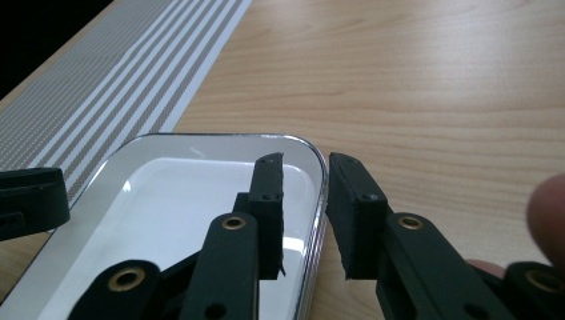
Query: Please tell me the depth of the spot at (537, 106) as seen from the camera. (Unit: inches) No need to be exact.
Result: 6 inches
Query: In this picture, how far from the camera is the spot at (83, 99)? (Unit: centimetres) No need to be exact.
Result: 32 centimetres
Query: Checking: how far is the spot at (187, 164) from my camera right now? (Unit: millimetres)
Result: 199 millimetres
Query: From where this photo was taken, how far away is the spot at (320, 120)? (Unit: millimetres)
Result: 199 millimetres
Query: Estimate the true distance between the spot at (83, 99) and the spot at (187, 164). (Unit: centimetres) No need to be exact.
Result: 21 centimetres
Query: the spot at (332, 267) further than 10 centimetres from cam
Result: Yes
